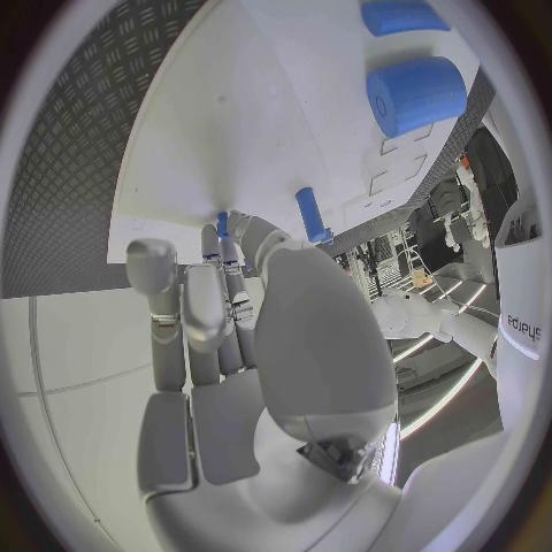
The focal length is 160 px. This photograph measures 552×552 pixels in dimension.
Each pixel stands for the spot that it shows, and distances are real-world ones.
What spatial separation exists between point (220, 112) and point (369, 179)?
16.7 centimetres

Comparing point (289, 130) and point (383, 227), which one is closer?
point (289, 130)

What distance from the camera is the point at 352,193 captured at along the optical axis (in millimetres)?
172

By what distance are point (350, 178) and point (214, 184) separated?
139mm

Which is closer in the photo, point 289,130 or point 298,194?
point 289,130

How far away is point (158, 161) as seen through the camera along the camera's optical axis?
0.067 metres

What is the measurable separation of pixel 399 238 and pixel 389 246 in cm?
64.4

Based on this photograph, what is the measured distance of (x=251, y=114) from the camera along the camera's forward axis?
0.223ft

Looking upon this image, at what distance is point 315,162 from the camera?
0.116 meters

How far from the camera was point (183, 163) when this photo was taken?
0.078 m

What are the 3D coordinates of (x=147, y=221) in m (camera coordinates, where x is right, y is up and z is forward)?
(-0.109, 0.038, 0.109)

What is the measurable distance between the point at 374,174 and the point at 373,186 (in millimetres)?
28

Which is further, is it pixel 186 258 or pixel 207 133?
pixel 186 258

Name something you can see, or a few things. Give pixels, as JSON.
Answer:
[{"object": "small blue pin", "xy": [221, 224]}]

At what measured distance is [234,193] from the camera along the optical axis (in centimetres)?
12.6

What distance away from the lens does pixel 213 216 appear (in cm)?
14.6

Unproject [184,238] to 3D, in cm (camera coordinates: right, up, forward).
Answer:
(-10.0, 3.4, 16.3)

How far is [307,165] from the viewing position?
117mm
